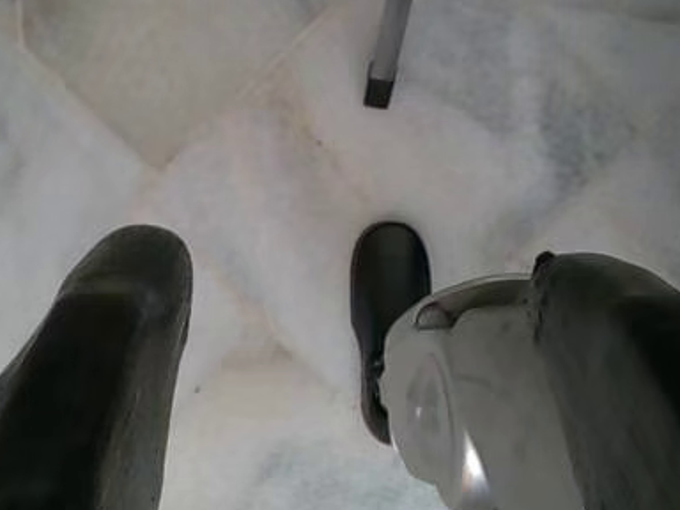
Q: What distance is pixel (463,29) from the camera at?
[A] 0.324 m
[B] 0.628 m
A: B
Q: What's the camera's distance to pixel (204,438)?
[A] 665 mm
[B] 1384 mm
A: A
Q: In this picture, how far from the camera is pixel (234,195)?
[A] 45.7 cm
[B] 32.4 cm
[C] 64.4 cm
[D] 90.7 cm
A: C
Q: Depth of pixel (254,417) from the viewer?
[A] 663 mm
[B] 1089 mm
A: A
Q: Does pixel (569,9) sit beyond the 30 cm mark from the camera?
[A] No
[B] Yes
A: B
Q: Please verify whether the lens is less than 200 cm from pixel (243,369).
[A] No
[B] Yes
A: B
